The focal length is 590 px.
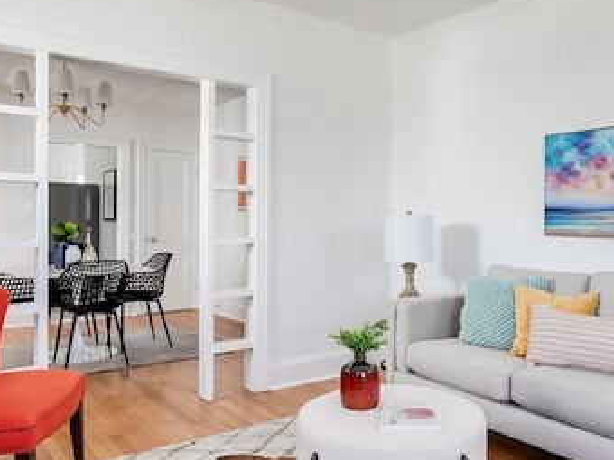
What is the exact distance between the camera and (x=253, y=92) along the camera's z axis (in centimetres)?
415

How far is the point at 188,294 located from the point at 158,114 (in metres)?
2.26

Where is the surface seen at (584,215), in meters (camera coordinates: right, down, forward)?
(1.62, -0.09, 3.28)

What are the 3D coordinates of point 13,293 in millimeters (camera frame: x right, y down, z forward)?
(-1922, 424, 4214)

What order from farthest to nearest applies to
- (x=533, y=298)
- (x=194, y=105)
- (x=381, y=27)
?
(x=194, y=105), (x=381, y=27), (x=533, y=298)

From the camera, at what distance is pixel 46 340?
3475 mm

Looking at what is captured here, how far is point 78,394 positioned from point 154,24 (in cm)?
224

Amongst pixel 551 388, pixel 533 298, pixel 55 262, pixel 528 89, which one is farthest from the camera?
pixel 55 262

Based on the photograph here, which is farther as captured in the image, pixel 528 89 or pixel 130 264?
pixel 130 264

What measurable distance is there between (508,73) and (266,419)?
269cm

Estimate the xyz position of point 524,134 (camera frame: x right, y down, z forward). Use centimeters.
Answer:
(142, -62, 370)

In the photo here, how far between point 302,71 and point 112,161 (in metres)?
4.41

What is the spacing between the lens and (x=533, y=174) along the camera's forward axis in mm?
3633

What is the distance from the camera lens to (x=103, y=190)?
8.05 metres

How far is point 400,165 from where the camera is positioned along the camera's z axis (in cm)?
470

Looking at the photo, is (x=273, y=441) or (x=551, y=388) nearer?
(x=551, y=388)

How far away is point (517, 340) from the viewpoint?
2.95 m

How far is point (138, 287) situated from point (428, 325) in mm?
2889

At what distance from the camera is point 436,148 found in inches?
172

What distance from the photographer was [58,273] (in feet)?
16.8

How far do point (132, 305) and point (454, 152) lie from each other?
15.9ft

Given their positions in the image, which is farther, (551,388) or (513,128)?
(513,128)

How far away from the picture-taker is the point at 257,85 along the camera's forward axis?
4127 millimetres
